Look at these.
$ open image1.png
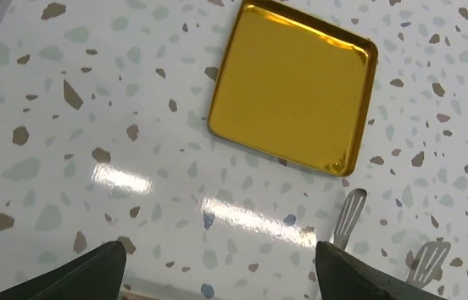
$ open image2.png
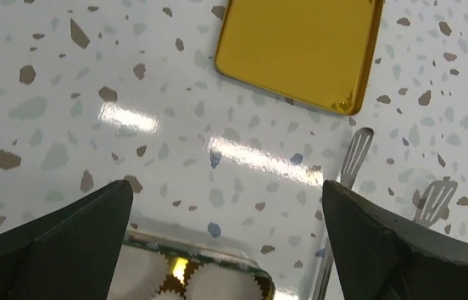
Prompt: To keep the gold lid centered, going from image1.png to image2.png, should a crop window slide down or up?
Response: up

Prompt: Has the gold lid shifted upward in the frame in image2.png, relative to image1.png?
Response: yes

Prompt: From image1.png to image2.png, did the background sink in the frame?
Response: no

